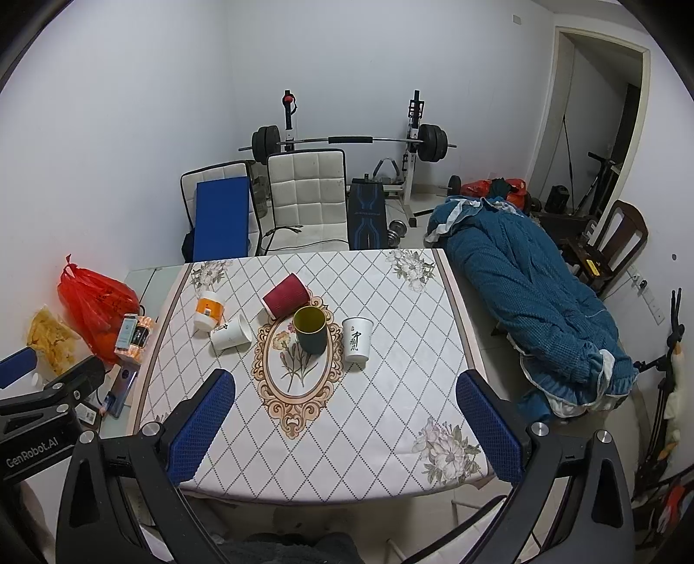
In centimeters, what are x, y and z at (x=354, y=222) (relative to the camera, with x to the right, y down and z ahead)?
(7.3, -52.2, 190.3)

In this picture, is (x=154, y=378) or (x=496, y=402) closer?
(x=496, y=402)

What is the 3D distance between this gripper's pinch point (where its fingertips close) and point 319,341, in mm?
444

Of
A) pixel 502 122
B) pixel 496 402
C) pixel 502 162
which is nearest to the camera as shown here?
pixel 496 402

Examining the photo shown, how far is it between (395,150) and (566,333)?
1995 millimetres

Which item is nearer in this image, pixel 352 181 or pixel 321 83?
pixel 321 83

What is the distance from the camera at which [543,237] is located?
4.607ft

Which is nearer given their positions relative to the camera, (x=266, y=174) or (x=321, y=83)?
(x=321, y=83)

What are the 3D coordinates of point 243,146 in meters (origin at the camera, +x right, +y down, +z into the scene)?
(-0.888, -1.293, 1.968)

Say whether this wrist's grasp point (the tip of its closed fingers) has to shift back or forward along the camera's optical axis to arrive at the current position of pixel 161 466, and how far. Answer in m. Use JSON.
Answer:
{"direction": "back", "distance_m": 0.077}

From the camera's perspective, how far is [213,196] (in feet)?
3.84

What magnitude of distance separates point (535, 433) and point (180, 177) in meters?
1.58

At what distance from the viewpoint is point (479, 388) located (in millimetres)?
93

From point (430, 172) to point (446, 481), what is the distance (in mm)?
2558

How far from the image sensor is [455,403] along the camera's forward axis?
0.52 m

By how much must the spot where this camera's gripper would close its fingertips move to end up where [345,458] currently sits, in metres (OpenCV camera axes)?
(0.001, 0.286, 0.328)

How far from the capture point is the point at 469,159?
2187mm

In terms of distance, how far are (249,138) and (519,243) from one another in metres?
2.23

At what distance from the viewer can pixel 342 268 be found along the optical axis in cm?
79.2

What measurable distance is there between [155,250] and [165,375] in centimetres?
73.0

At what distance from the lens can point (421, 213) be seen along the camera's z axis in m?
2.27

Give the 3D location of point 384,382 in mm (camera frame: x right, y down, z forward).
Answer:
(89, 193, 565)

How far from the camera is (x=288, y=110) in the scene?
1.63 m

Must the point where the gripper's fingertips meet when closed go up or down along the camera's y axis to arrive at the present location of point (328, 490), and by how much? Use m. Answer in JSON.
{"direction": "down", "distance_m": 0.339}

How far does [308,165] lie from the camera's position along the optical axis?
1.23 meters

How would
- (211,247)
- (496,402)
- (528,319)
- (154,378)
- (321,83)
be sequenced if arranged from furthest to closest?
(321,83)
(211,247)
(528,319)
(154,378)
(496,402)

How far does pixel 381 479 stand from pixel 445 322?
417 millimetres
